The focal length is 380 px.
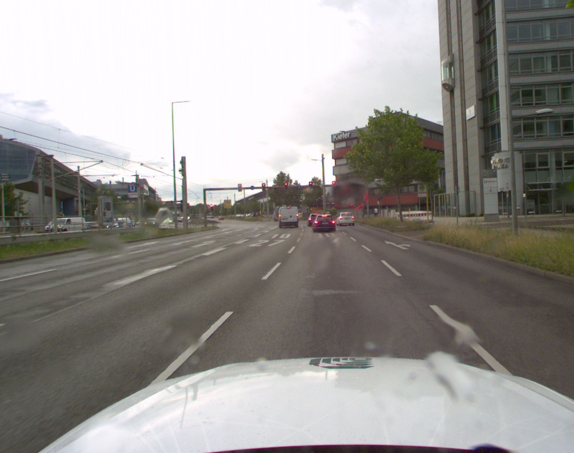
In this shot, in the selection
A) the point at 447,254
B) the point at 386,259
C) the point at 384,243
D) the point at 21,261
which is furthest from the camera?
the point at 384,243

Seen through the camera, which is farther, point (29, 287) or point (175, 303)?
point (29, 287)

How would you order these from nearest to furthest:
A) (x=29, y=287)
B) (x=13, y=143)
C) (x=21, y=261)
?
1. (x=29, y=287)
2. (x=21, y=261)
3. (x=13, y=143)

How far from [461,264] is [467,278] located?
258 centimetres

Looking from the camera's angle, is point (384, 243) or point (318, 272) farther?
point (384, 243)

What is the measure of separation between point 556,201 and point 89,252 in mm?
42566

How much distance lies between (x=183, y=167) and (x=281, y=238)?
19.9 m

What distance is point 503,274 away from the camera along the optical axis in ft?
28.0

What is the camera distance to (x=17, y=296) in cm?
829

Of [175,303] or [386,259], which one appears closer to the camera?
[175,303]

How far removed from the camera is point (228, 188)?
54.5m

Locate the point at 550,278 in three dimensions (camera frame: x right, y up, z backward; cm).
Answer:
(587, -115, -787)

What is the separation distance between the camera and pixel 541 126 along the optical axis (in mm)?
42328

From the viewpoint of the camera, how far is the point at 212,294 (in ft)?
25.2

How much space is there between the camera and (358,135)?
30.2 metres

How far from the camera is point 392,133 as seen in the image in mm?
29260

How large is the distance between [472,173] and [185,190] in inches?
1284

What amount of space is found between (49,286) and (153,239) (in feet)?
56.3

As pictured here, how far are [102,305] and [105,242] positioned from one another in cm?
1593

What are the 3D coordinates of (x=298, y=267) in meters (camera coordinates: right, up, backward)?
(0.38, -1.14, -10.97)

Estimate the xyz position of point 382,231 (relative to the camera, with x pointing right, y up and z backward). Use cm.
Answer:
(738, -40, -2847)

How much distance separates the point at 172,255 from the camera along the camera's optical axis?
50.4 feet

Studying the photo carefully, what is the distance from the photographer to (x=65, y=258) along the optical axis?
15881 mm
